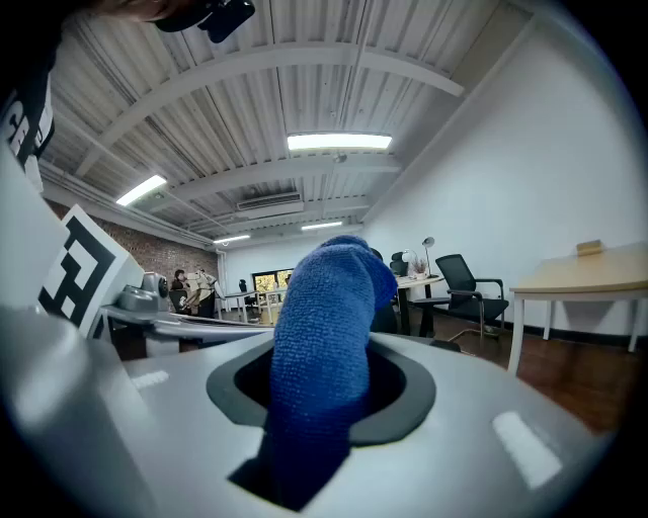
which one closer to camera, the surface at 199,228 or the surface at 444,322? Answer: I'd say the surface at 444,322.
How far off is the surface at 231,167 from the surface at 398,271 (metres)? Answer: Close to 3.92 meters.
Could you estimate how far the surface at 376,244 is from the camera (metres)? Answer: 4.46 meters.
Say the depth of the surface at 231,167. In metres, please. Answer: Roughly 2.26 meters.
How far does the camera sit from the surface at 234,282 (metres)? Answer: Roughly 4.88 meters.
